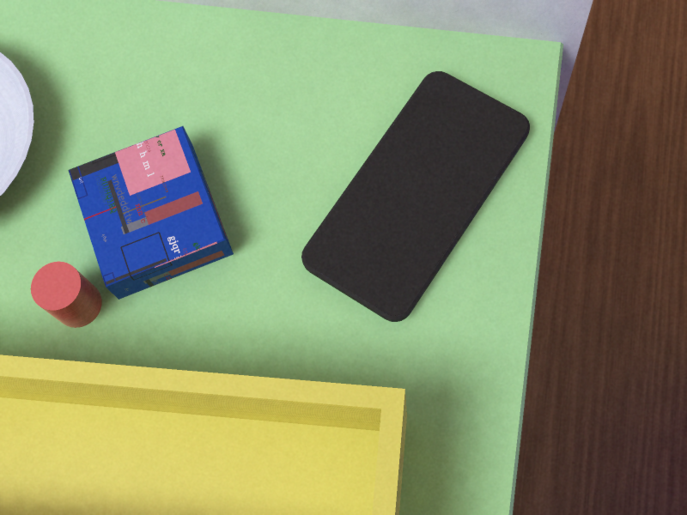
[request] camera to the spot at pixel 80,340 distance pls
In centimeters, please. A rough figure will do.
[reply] It's about 57 cm away.
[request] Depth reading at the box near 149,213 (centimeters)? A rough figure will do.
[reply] Roughly 56 cm from the viewpoint.
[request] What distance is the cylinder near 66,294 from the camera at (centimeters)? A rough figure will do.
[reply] 54 cm or so.
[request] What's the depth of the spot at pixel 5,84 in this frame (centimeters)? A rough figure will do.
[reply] About 61 cm.
